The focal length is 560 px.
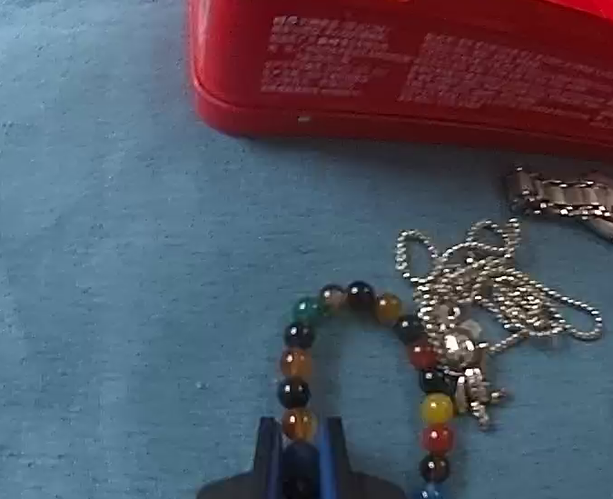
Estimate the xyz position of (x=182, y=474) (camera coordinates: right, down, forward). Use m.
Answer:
(-0.029, 0.051, 0.119)

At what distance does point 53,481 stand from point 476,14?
164 mm

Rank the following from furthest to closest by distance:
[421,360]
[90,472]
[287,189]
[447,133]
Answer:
[447,133] > [287,189] > [421,360] > [90,472]

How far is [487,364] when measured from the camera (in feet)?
0.50

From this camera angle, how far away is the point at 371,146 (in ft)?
0.61

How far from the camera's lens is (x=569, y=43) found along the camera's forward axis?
156 millimetres

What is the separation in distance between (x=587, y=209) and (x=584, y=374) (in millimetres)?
65

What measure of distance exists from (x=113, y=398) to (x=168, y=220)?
0.173 feet

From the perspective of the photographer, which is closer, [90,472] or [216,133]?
[90,472]

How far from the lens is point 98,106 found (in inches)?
6.70

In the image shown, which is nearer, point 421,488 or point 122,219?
point 421,488

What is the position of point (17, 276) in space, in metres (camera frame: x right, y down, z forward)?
(-0.077, 0.006, 0.134)

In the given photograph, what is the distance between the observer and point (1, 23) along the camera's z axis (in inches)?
7.26

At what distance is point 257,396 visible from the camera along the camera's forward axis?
0.435 feet

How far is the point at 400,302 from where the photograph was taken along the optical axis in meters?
0.15

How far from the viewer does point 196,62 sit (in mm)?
172

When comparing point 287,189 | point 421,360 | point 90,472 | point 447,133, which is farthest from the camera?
point 447,133

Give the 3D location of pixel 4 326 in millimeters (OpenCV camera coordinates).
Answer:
(-77, 18, 127)

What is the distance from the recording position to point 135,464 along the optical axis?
11.7cm

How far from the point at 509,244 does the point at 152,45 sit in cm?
14.3

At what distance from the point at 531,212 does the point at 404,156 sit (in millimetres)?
50

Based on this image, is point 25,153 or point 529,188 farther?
point 529,188

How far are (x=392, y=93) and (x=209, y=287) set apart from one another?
3.23 inches
